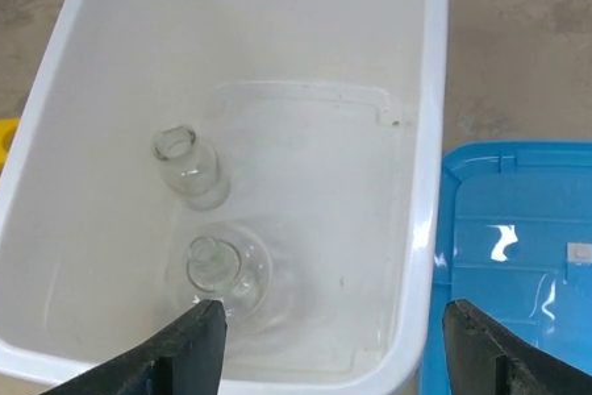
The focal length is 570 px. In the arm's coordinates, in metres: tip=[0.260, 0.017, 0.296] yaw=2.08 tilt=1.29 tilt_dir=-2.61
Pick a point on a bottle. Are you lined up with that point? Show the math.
Bottle: pixel (195, 177)
Spot straight below the gripper: (359, 381)
Error right in the image ≈ -0.131 m
Error up in the image ≈ 0.177 m
Image right, in the arm's axes = (cos(yaw), sin(yaw)) = (cos(2.08), sin(2.08)) = (-0.487, 0.873)
Image up, in the arm's axes = (-sin(yaw), cos(yaw)) = (-0.873, -0.487)
Move = error right × image right + error up × image up = -0.131 × (-0.487, 0.873) + 0.177 × (-0.873, -0.487) = (-0.091, -0.201) m
Target = tip + move = (0.260, 0.017) + (-0.091, -0.201) = (0.169, -0.184) m
Length of the move = √((-0.091)² + (-0.201)²) = 0.221 m
Lined up (within 0.02 m)? 0.221 ≥ 0.02, so no
